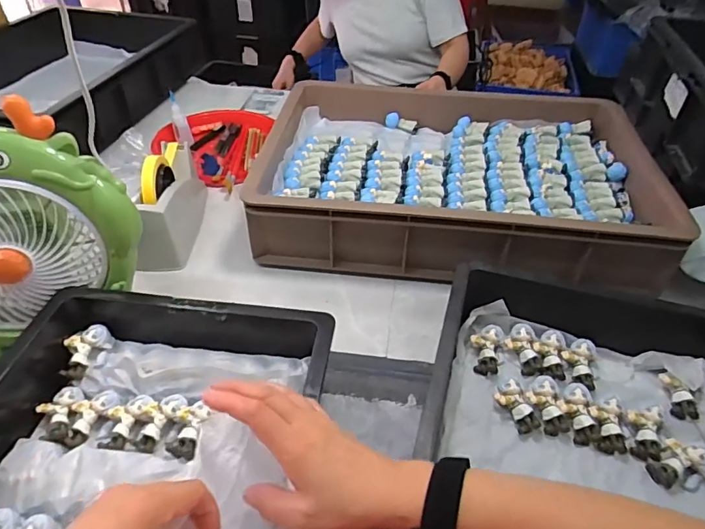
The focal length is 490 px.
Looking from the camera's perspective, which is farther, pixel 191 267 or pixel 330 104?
pixel 330 104

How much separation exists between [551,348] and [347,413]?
24.6 cm

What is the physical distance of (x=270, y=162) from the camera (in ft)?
2.312

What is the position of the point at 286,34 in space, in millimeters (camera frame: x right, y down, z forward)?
(-276, -969, 2050)

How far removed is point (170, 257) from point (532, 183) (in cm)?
53.3

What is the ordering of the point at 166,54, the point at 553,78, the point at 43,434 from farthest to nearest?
1. the point at 553,78
2. the point at 166,54
3. the point at 43,434

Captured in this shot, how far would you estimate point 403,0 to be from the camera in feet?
3.722

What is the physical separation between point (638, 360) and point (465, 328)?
190 millimetres

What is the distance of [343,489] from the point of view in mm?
315

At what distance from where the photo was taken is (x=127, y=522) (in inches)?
10.79

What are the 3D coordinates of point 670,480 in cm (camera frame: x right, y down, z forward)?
(29.0, 19.8, 44.5)

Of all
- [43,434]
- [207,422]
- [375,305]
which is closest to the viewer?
[207,422]

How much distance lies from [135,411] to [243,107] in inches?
29.77

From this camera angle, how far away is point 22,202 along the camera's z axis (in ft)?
1.857

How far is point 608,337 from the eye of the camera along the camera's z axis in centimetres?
55.7

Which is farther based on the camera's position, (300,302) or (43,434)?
(300,302)

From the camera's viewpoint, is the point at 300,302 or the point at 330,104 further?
the point at 330,104

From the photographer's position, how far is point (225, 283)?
68.3 cm

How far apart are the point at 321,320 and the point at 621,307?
32.1cm

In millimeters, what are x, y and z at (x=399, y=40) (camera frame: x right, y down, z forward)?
(116, -549, 1191)

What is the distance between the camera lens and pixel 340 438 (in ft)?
1.133

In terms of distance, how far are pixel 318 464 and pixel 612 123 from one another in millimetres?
709

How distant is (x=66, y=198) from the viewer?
48.6cm
